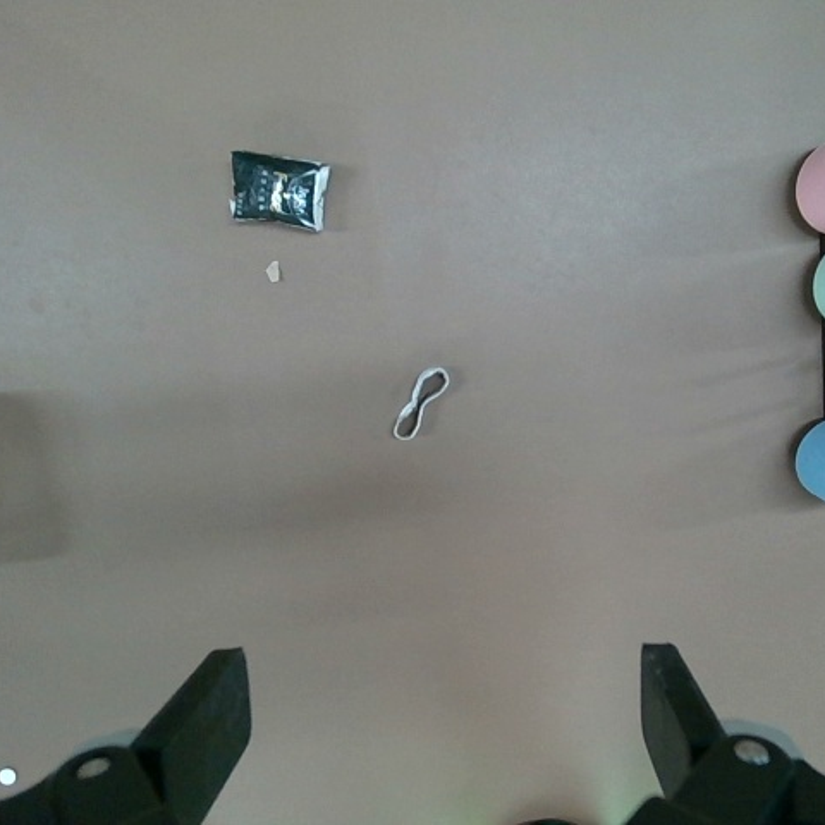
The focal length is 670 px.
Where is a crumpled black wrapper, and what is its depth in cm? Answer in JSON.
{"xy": [277, 191], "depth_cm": 54.2}
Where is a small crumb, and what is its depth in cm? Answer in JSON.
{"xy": [275, 268], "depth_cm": 57.6}
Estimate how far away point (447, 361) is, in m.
0.597
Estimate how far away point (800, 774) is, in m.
0.101
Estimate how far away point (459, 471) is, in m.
0.619
